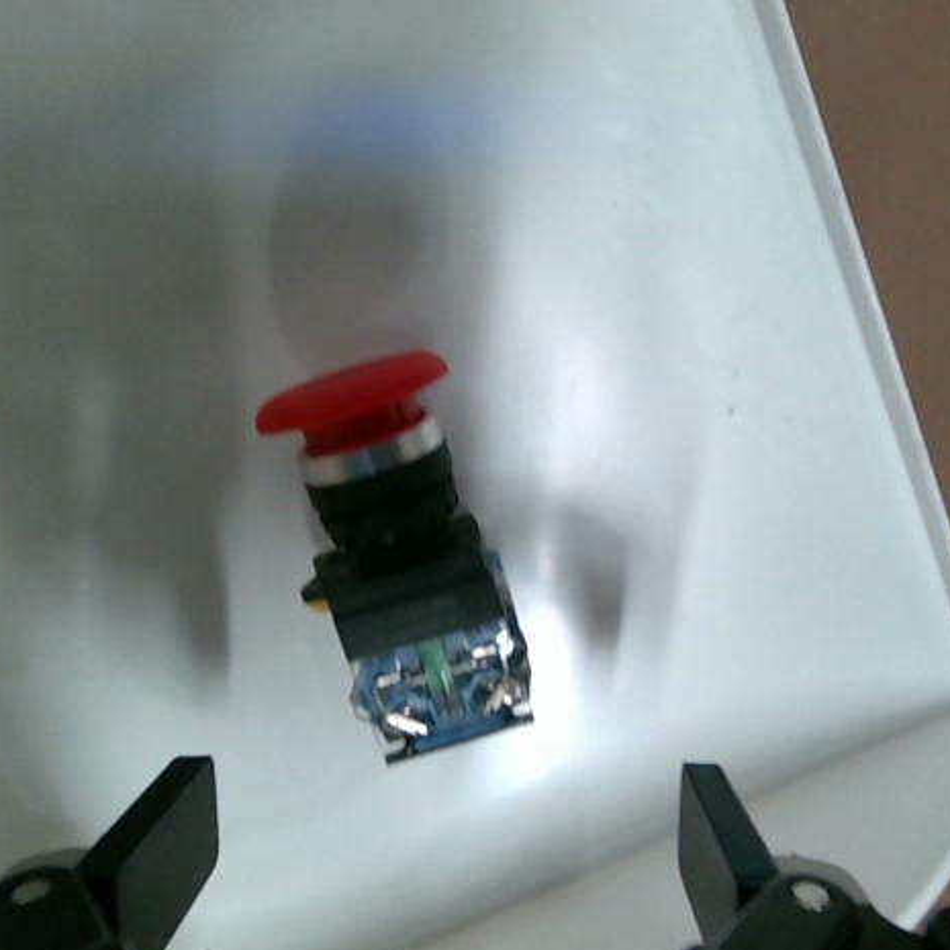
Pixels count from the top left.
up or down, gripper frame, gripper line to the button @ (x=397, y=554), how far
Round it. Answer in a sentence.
I'd say 5 centimetres up.

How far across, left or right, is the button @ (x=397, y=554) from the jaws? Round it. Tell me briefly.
1 centimetre left, more or less.

